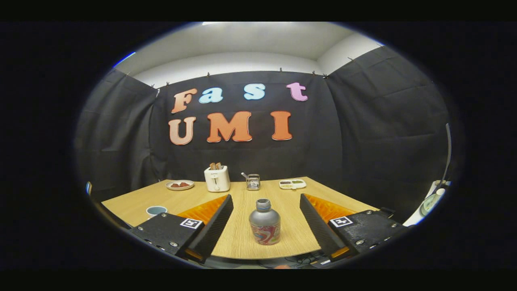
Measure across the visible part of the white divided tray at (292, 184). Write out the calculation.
Physical size ≈ 18.3 cm
Edge pixels: (278, 184), (306, 184)
Apparent size = 306 − 278 = 28 px
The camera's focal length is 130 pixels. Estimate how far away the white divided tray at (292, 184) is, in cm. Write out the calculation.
Depth = focal length × physical size ÷ apparent size = 130 × 18.3 ÷ 28 = 85.0 cm
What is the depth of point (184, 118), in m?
1.05
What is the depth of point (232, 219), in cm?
41.6
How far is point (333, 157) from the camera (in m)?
1.03
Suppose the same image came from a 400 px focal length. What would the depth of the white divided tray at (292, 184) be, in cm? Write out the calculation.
Depth = focal length × physical size ÷ apparent size = 400 × 18.3 ÷ 28 = 261.4 cm
